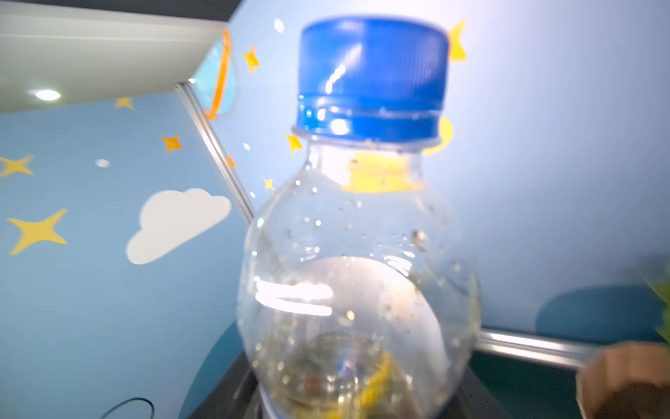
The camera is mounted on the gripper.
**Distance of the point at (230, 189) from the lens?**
The depth is 85.1 centimetres.

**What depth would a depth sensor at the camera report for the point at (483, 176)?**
The depth is 42.3 centimetres.

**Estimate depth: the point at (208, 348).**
The depth is 71.1 centimetres.

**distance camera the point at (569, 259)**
40.9 centimetres, roughly.

